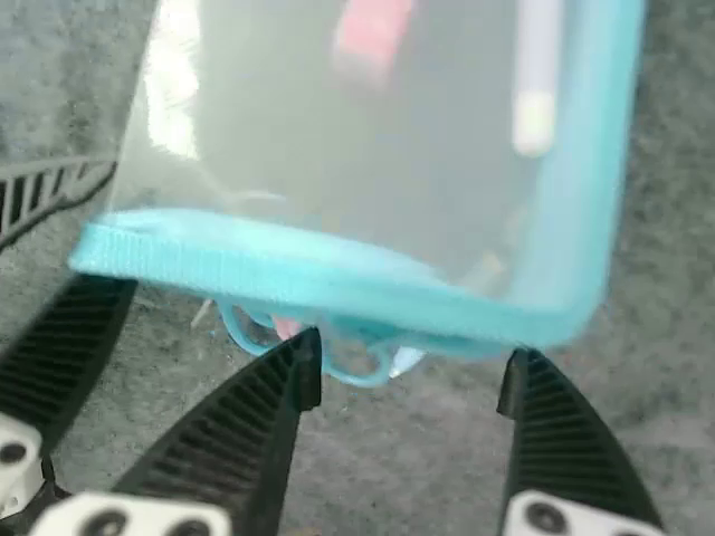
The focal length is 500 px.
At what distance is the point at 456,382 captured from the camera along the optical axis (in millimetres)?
241

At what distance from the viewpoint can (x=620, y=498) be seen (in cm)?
8.0

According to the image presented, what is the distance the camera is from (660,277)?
0.224 meters

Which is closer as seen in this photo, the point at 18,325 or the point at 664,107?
the point at 664,107

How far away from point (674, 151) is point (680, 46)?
4.0 cm

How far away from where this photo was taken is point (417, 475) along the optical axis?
25.8cm

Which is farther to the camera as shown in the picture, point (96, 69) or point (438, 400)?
point (438, 400)

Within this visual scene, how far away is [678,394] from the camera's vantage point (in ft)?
0.796

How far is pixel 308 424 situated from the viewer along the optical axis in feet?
0.817

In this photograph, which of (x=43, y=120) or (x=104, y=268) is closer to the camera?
(x=104, y=268)

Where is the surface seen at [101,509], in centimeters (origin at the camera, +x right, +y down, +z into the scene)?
(-3.8, 3.4, 7.1)

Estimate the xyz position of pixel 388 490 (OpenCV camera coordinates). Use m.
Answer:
(0.010, 0.115, 0.262)

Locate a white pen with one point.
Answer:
(536,84)

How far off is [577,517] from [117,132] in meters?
0.206

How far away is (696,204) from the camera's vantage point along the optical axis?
21.3cm

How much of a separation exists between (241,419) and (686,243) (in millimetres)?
207

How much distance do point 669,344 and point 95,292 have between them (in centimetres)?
23.6

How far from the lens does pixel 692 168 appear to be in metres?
0.209
